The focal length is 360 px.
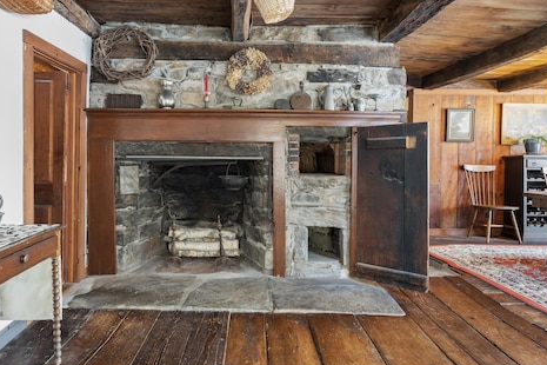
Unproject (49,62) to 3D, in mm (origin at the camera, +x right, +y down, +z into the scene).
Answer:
(-1675, -893, 2460)

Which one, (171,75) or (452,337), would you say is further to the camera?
(171,75)

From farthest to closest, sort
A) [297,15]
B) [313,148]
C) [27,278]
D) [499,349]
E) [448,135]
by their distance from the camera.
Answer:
[448,135], [313,148], [297,15], [499,349], [27,278]

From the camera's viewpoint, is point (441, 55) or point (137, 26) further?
point (441, 55)

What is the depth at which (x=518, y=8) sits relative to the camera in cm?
297

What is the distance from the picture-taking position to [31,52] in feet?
7.01

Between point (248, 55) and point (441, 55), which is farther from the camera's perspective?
point (441, 55)

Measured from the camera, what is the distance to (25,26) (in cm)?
206

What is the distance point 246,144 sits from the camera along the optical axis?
318 cm

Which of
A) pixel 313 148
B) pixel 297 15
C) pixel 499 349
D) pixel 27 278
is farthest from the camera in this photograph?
pixel 313 148

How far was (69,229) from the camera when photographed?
290cm

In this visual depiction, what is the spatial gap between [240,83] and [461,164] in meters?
3.80

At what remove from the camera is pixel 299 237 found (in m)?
3.31

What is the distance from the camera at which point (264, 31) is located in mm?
3181

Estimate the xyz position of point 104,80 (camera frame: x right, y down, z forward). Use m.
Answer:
(-1.54, -0.92, 3.03)

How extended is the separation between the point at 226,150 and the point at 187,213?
1.08m

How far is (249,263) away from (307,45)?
6.95 feet

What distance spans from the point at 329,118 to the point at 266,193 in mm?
880

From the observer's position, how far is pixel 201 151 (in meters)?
3.17

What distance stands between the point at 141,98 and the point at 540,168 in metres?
5.10

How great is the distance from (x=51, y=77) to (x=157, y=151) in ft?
3.44

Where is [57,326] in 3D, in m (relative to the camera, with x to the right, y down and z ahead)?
(-1.15, 0.76, 1.84)

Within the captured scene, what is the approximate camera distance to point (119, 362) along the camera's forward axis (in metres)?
1.90
